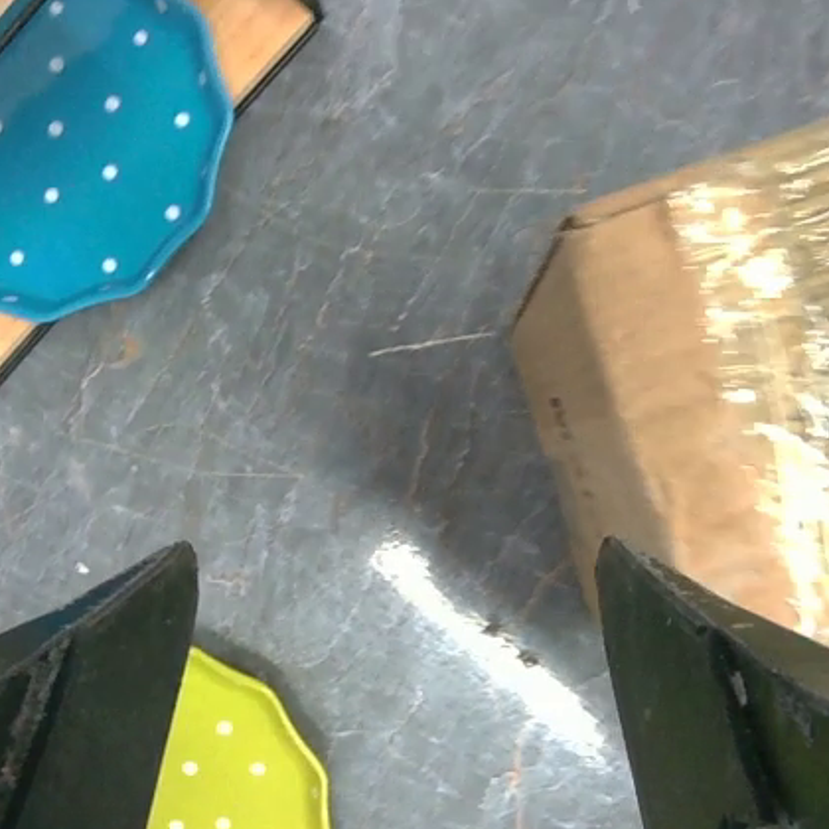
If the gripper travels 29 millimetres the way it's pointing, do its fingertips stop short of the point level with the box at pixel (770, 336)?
yes
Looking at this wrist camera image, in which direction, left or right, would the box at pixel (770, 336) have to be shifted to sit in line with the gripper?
left
